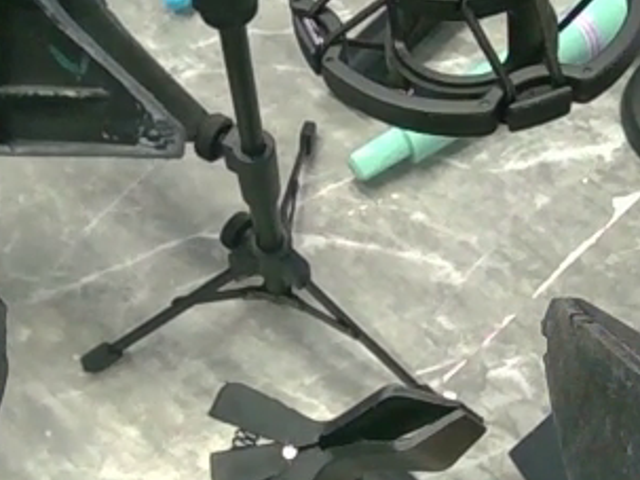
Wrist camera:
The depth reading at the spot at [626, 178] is 559 millimetres.
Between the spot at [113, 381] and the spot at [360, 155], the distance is 192 millimetres.
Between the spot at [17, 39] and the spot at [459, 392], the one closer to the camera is the spot at [17, 39].
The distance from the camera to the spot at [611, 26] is 568 millimetres.
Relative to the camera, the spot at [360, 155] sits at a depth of 546 millimetres.
